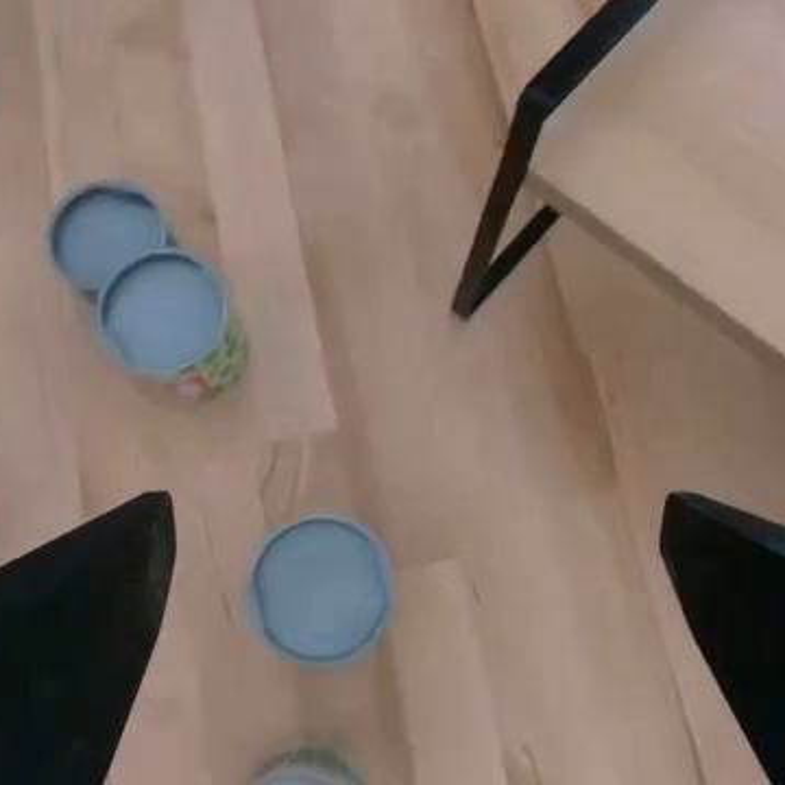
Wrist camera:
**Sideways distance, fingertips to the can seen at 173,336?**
10.4 centimetres left.

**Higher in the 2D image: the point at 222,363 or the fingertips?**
The point at 222,363.

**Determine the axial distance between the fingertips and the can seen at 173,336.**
23.6 centimetres.

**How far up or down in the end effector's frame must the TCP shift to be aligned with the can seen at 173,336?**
3.8 centimetres down.

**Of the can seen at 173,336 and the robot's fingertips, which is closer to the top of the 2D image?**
The can seen at 173,336.

